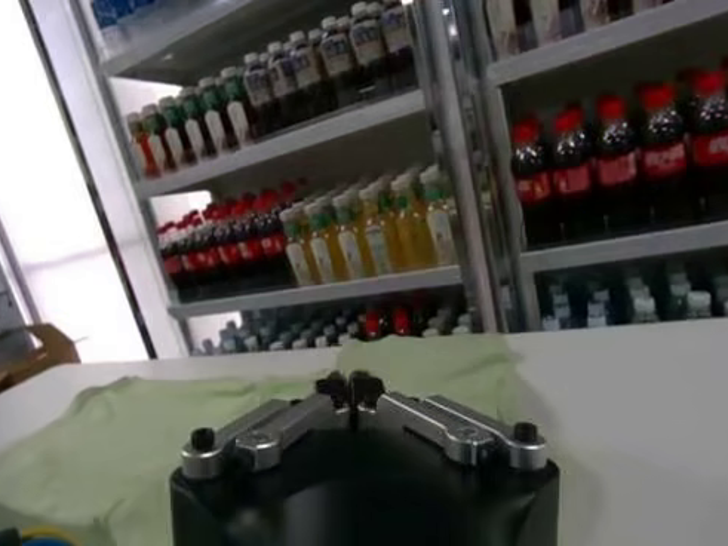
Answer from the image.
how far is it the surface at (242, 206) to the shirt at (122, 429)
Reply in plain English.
The real-world distance between the surface at (242, 206) and the shirt at (122, 429) is approximately 812mm.

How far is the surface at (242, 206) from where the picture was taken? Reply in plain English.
The distance between the lens and the surface at (242, 206) is 1227mm.

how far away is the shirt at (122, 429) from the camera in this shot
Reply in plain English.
The z-distance from the camera to the shirt at (122, 429) is 488mm.

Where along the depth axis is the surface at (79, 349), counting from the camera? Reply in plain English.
From the lens, the surface at (79, 349) is about 2657mm away.

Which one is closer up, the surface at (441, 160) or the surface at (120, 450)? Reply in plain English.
The nearer to the camera, of the surface at (441, 160) and the surface at (120, 450), is the surface at (120, 450).

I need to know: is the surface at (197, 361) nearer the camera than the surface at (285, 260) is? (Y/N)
Y

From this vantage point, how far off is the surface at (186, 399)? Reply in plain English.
The distance from the camera to the surface at (186, 399) is 516mm.

